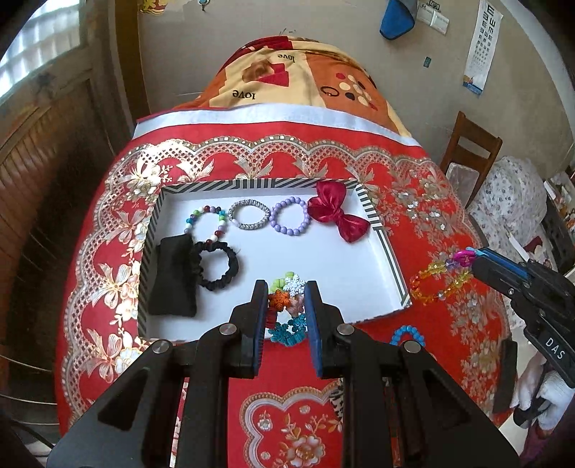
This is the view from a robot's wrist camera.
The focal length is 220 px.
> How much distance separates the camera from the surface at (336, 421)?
18.5 centimetres
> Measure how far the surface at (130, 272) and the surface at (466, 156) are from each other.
124.6 centimetres
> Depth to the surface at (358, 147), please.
43.5 centimetres
